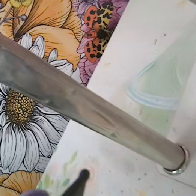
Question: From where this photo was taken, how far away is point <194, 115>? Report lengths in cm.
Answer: 29.1 cm

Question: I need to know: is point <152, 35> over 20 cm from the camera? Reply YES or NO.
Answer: YES

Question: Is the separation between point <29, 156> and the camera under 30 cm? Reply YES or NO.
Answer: NO

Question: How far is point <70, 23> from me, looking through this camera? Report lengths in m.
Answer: 0.667 m

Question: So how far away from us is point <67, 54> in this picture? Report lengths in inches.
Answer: 26.7 in

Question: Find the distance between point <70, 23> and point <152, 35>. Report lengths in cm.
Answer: 23.0 cm

